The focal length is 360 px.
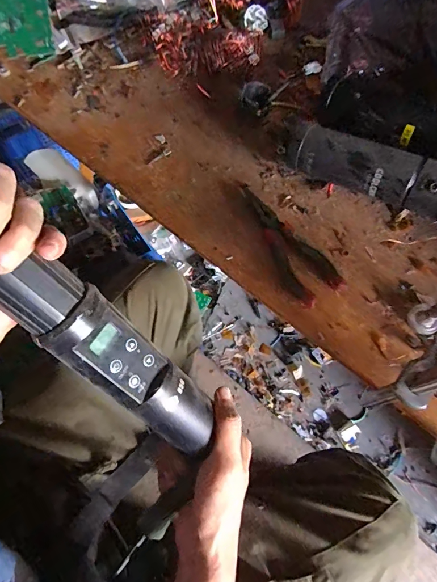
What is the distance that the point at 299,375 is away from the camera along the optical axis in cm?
104.1

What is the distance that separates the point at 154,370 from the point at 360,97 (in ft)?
1.223

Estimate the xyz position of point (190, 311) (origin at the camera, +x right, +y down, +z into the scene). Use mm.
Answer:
(-48, 34, 621)

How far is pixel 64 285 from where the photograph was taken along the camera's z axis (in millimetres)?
222

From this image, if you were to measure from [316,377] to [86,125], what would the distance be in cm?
86.7

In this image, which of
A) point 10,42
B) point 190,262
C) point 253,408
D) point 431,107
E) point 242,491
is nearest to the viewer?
point 242,491

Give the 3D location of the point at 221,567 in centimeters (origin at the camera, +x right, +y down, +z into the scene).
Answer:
(0.2, 21.6, 28.4)

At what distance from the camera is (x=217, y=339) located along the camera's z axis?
43.55 inches

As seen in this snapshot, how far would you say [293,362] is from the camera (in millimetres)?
1050

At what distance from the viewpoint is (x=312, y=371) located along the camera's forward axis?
1053 mm

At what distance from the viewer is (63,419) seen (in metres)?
0.451

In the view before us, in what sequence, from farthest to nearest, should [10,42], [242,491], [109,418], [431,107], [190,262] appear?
[190,262] > [10,42] > [109,418] > [431,107] > [242,491]

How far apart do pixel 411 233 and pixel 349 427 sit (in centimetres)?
74.8

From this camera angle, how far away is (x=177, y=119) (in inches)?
18.79

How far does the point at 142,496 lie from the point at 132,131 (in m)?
0.459

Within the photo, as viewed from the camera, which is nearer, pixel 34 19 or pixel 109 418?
pixel 109 418

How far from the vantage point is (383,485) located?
464 mm

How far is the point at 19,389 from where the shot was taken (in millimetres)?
448

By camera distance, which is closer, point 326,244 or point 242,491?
point 242,491

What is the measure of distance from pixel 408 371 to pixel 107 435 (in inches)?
14.30

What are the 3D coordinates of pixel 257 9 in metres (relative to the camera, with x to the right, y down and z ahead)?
(0.056, -0.409, 0.527)

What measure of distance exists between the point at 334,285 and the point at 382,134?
183 millimetres

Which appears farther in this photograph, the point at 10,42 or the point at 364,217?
the point at 10,42
